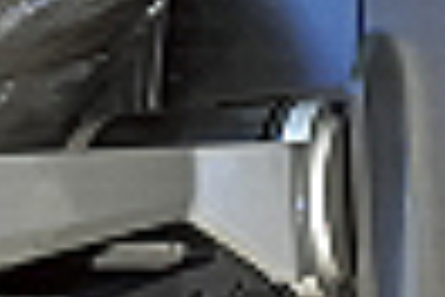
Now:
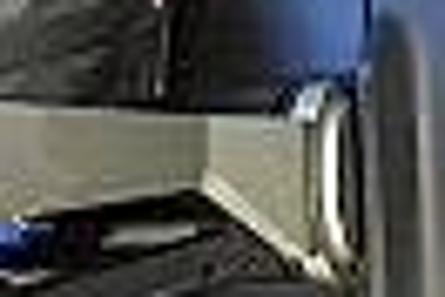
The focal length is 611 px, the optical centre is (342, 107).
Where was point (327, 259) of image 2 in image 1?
[314, 280]
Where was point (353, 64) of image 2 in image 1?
[347, 78]
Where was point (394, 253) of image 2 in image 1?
[385, 272]
